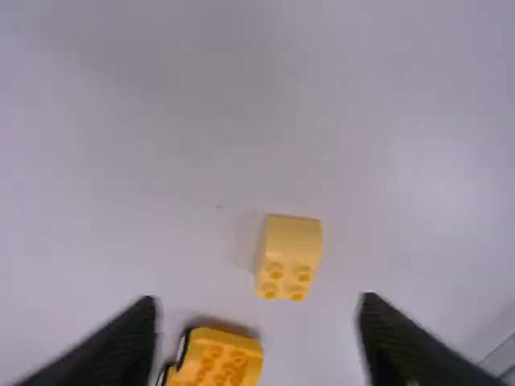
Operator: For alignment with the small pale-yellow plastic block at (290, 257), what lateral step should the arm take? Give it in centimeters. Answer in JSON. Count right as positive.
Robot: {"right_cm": 1.6}
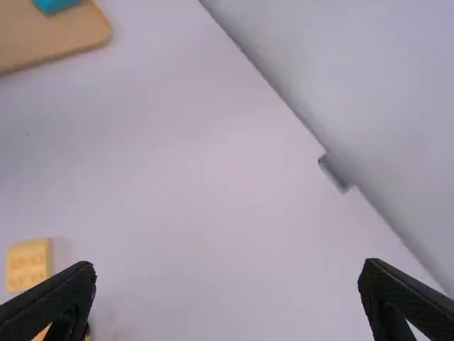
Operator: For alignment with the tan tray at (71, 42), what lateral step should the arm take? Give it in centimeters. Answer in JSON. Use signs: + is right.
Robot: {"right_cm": -22.3}
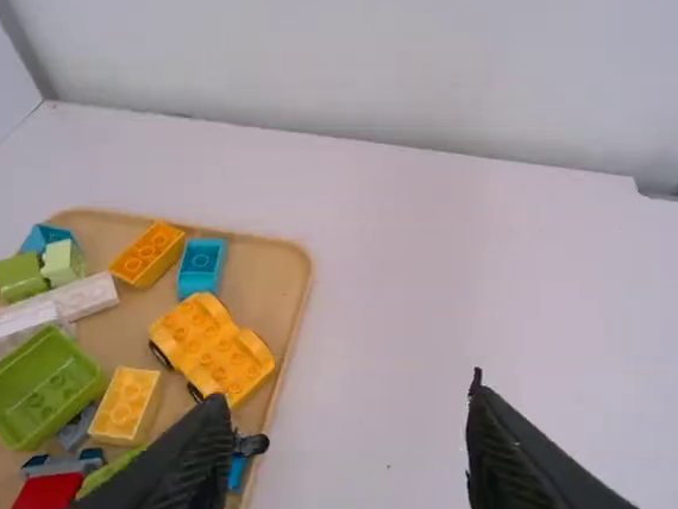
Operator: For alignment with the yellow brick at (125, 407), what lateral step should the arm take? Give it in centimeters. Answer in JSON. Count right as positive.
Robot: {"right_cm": -15.2}
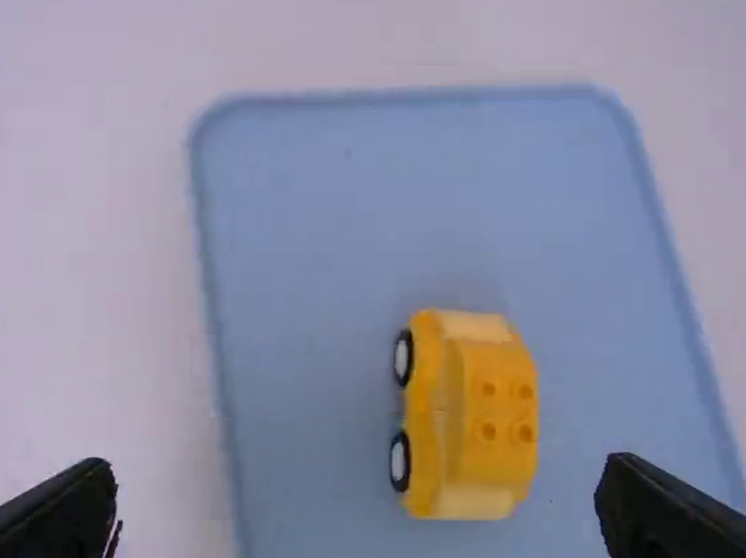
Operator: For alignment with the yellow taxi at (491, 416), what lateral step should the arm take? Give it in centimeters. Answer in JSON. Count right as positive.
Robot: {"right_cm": 5.2}
